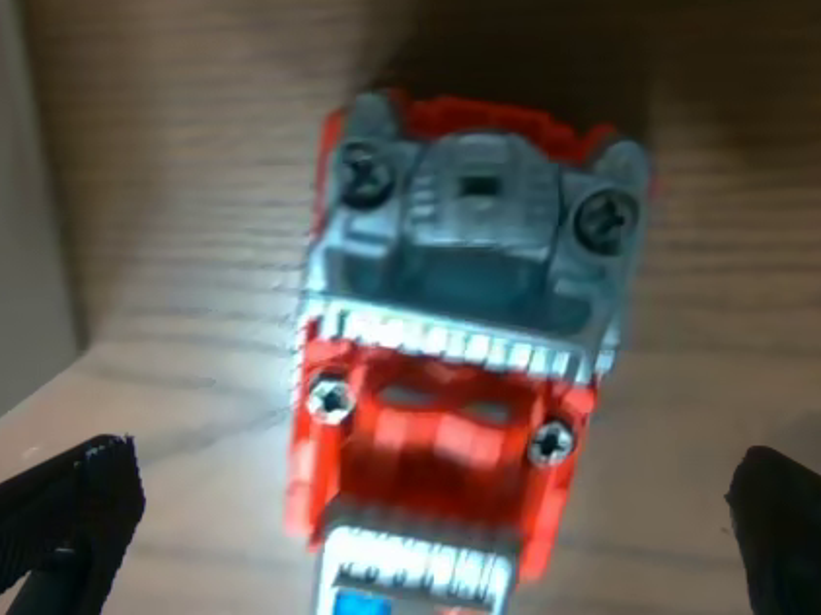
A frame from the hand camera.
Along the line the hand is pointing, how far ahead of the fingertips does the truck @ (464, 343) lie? Roughly 1.7 cm ahead of the tips.
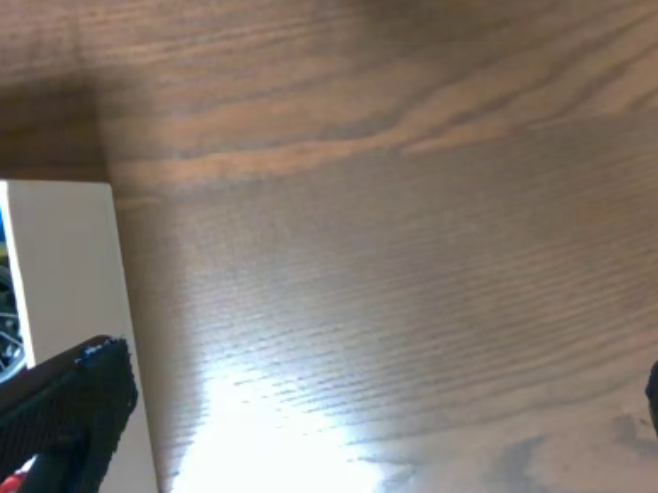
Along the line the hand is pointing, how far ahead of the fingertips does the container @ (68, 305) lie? Roughly 12.1 cm ahead of the tips.
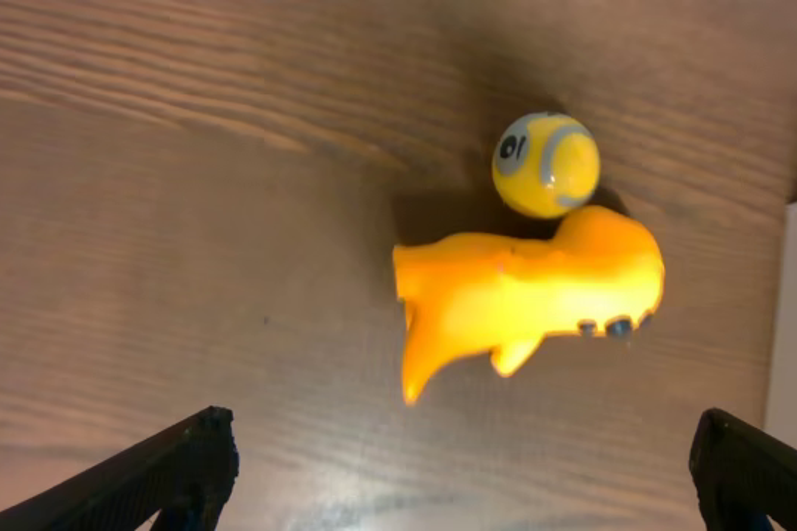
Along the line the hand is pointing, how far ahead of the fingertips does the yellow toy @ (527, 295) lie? Roughly 12.2 cm ahead of the tips.
